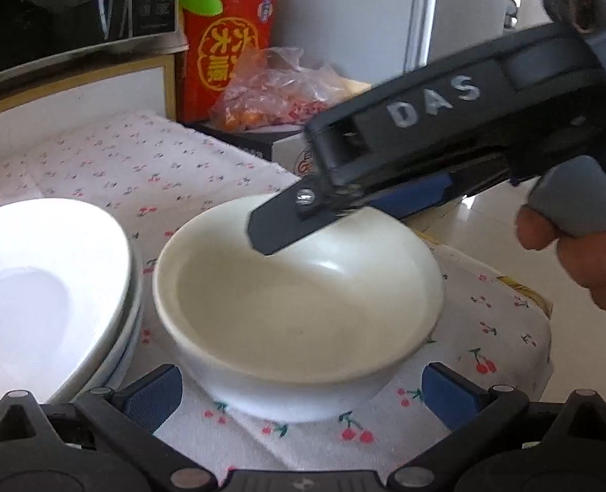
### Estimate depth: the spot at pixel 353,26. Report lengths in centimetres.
72.7 cm.

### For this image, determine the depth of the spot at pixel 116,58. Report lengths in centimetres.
The depth is 50.4 cm.

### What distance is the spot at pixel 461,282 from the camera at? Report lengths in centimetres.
It's roughly 24.1 cm from the lens.

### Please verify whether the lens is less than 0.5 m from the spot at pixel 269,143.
no

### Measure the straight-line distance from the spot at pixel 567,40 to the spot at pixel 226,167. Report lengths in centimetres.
Close to 32.1 cm.

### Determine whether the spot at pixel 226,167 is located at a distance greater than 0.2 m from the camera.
yes

